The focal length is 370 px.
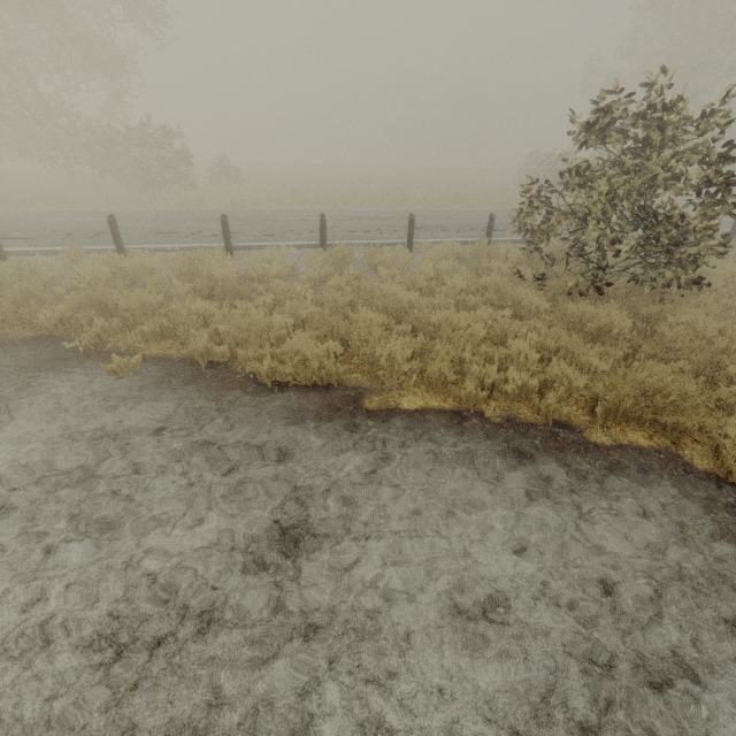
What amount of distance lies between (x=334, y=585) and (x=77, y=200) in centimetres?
2150

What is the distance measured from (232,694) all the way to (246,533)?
111cm

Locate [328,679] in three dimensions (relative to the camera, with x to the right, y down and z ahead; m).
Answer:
(-0.26, 2.02, 2.38)

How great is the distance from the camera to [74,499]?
3.48m

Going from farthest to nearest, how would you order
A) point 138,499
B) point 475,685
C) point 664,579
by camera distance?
point 138,499
point 664,579
point 475,685

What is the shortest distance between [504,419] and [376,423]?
159 cm

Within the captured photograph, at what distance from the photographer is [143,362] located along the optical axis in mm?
5488

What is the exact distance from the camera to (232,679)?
237 centimetres

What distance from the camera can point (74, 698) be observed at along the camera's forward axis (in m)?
2.27

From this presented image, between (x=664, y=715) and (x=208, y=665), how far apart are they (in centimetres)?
288

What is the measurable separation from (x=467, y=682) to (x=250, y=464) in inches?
103

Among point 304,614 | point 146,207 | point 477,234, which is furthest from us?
point 146,207

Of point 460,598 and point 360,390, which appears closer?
point 460,598

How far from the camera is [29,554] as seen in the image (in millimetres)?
3023

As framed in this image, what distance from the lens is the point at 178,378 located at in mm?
5156

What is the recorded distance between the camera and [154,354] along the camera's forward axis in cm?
567

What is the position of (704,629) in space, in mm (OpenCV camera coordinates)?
(2440, 1898, 2670)

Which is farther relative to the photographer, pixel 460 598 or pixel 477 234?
pixel 477 234

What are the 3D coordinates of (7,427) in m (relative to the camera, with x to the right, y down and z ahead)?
(-4.19, 0.69, 4.28)

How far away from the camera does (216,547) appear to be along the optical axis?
3.10 m

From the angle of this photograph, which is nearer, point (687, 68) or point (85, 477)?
point (85, 477)

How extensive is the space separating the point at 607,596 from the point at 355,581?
1.95 metres
